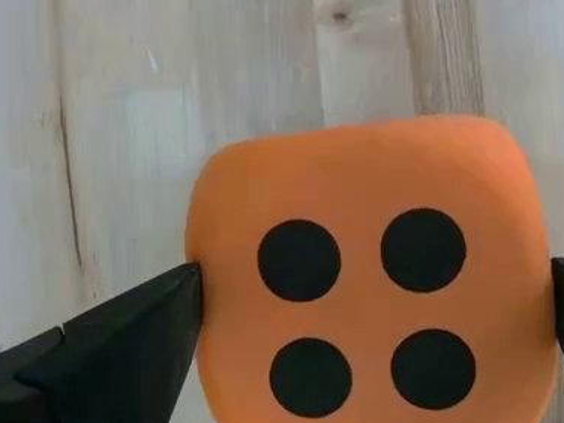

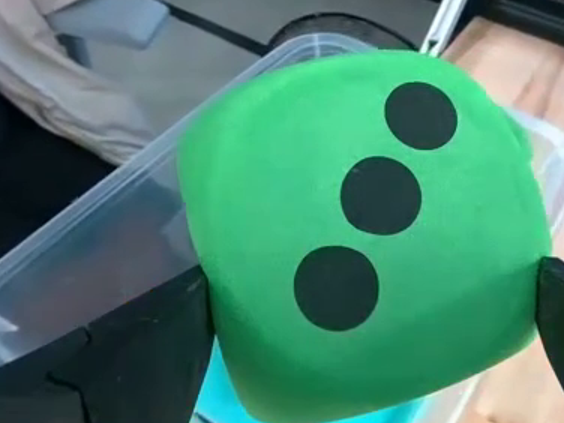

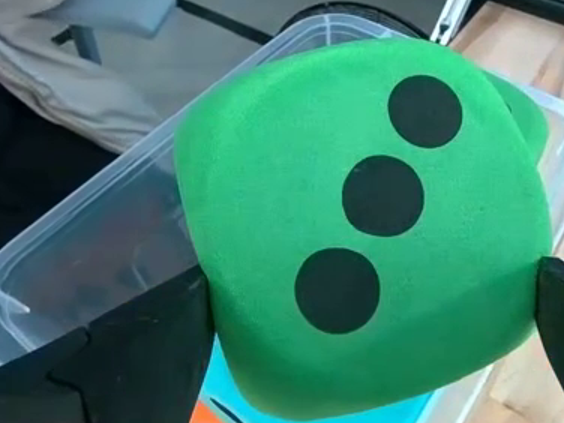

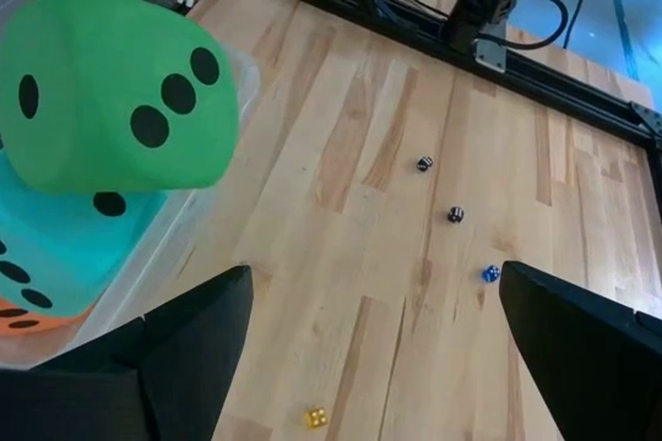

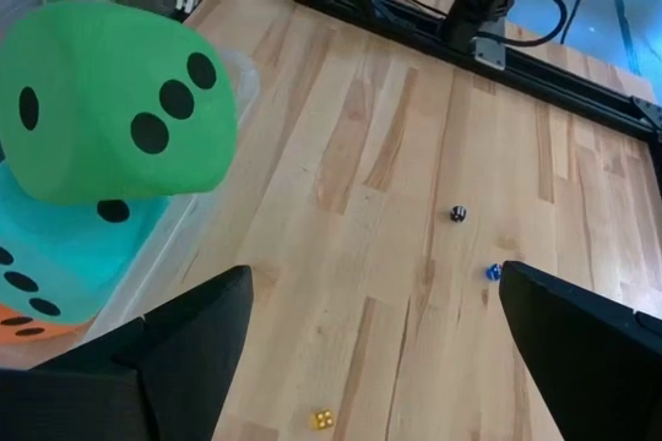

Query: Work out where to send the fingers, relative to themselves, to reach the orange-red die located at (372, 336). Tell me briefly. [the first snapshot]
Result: You'd move 0.4 cm left, 0.2 cm down and 1.5 cm back.
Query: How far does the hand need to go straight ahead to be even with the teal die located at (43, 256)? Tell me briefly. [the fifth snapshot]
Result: The teal die located at (43, 256) is 6.8 cm ahead.
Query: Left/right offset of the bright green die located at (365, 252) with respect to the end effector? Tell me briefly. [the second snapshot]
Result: Probably 0.5 cm left.
